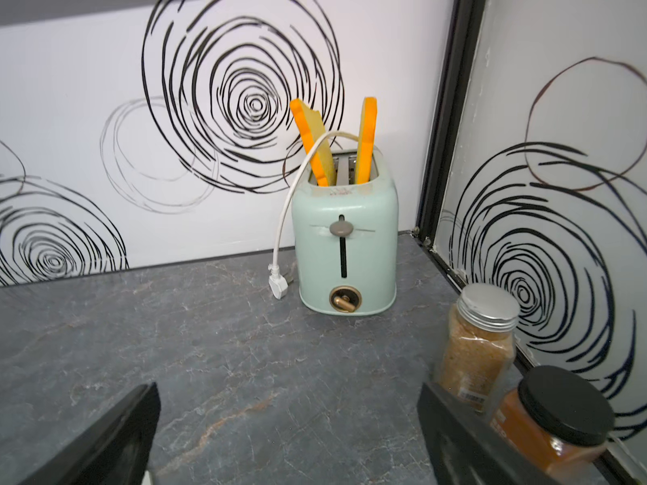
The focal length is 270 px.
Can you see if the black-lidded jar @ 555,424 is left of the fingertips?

no

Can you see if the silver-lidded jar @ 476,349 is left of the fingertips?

no

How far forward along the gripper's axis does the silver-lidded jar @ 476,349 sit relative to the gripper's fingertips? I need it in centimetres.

10.7 cm from the fingertips.

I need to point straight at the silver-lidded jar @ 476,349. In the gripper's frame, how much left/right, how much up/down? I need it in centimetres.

It's 15.8 cm to the right and 9.2 cm down.

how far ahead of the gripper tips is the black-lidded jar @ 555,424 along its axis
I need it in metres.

I'd say 0.041 m.

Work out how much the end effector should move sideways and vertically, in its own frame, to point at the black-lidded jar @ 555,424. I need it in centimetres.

Aligning the claw with the black-lidded jar @ 555,424 in the gripper's own frame takes 16.2 cm to the right and 8.0 cm down.

